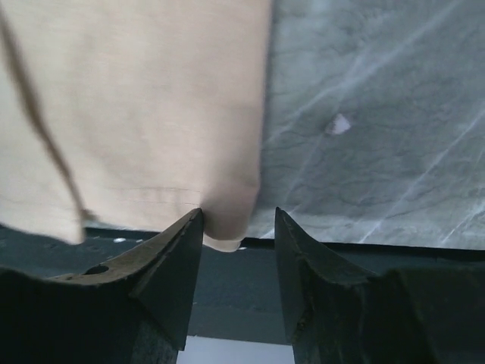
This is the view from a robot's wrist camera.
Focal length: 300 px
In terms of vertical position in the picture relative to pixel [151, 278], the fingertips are further up.
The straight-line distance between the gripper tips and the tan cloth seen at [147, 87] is 7.3 cm.
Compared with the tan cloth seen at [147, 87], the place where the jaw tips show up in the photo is lower.
